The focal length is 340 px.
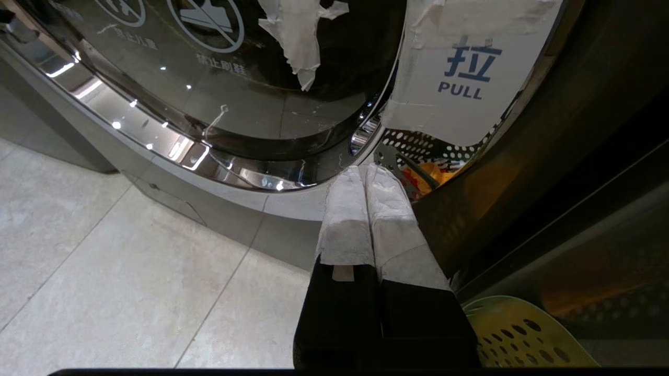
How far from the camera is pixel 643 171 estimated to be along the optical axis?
0.754 ft

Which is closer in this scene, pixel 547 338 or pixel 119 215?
pixel 547 338

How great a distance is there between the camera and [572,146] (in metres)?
0.244

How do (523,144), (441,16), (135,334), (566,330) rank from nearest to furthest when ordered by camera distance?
1. (441,16)
2. (523,144)
3. (566,330)
4. (135,334)

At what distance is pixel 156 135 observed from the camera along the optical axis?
0.429m

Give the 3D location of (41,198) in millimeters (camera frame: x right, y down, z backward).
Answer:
(-693, 32, -782)

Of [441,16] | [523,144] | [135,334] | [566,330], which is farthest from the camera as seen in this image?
[135,334]

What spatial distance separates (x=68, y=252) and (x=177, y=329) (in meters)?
0.309

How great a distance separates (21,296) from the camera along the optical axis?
671 mm

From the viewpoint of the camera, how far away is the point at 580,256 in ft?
0.995

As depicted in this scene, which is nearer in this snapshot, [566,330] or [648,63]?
[648,63]

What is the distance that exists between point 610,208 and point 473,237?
14.3 cm

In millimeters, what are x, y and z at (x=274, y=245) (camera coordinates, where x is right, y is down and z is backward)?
(-121, 112, -638)

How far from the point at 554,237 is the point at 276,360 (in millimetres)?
519

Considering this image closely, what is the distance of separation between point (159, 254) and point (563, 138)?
746 mm

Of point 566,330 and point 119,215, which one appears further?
point 119,215

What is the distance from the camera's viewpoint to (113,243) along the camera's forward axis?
2.397 ft

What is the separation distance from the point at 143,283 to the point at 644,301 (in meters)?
0.779

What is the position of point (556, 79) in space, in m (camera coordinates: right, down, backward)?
(0.125, -0.061, -0.196)

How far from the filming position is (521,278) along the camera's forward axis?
38.3cm

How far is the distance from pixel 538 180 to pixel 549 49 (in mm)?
146

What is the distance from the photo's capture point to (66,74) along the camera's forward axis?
1.390 feet

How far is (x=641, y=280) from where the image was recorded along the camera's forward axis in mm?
278
